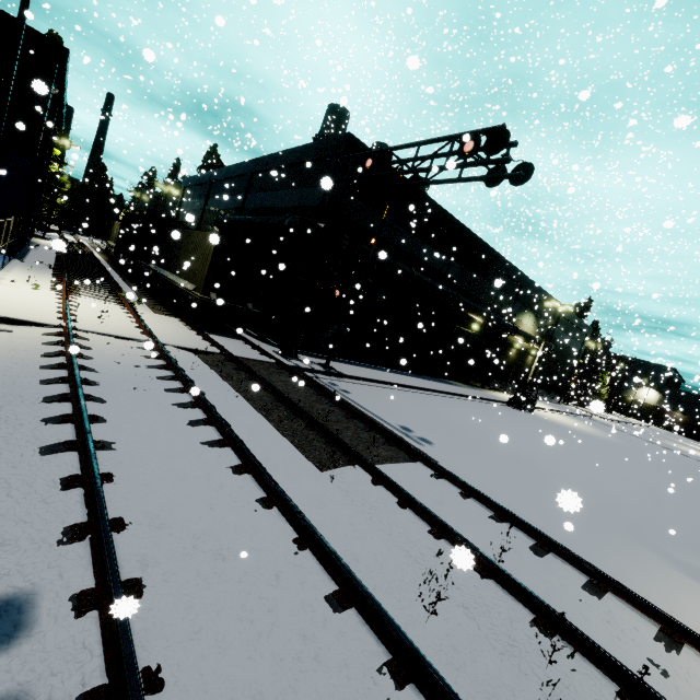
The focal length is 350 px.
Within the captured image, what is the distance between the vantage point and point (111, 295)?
53.1 ft

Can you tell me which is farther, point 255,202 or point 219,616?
point 255,202

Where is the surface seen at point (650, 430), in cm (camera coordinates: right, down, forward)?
(5538, 1483, 6456)

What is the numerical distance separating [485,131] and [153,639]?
11976 millimetres

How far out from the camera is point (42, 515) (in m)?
3.48

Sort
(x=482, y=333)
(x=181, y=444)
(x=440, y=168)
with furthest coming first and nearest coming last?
(x=482, y=333)
(x=440, y=168)
(x=181, y=444)

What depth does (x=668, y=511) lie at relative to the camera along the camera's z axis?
12.2m

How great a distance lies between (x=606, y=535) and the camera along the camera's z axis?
8211mm

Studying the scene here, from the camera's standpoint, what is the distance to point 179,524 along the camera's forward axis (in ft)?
12.8

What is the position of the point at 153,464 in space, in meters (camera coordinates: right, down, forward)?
(-2.72, 1.58, 4.85)

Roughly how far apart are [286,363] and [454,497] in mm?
7994

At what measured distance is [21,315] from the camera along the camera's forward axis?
29.3 feet

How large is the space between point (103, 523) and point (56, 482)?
3.67 ft

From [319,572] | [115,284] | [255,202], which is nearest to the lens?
[319,572]

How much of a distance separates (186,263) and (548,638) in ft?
32.8

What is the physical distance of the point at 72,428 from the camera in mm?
5055

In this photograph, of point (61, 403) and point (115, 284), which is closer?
point (61, 403)

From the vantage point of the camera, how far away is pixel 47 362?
7.01 meters

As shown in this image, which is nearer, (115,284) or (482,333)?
(115,284)

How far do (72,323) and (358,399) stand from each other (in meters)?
9.19

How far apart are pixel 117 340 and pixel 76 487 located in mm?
7110

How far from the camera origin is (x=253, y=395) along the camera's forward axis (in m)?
9.40

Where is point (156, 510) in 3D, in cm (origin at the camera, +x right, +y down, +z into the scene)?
(-221, 184, 401)
